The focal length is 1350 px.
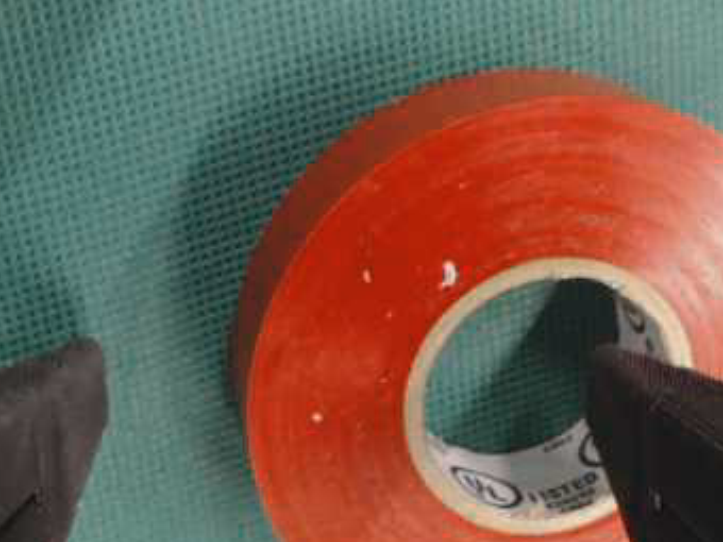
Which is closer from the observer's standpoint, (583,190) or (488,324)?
(583,190)

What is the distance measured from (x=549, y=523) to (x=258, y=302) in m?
0.05

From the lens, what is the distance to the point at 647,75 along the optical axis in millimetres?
173

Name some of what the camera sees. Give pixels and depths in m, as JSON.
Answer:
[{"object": "red-orange tape", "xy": [536, 358], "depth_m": 0.183}]

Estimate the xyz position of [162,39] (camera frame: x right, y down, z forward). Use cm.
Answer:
(-2.3, -2.7, 15.9)

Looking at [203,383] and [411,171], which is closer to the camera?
[411,171]

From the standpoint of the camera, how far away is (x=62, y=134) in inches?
6.28

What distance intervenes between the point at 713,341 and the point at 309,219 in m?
0.05

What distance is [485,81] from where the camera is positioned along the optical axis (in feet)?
0.54

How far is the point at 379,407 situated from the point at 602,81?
4.8 centimetres

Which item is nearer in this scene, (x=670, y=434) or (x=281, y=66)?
(x=670, y=434)

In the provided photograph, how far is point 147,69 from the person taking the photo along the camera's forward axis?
0.16 meters

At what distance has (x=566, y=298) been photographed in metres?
0.18

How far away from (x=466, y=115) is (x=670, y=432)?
4.3 cm

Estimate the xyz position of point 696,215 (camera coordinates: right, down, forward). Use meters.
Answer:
(0.039, -0.006, 0.161)

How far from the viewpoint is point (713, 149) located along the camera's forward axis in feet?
0.52

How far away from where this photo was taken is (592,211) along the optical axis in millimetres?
158

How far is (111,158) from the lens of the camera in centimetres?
16.2
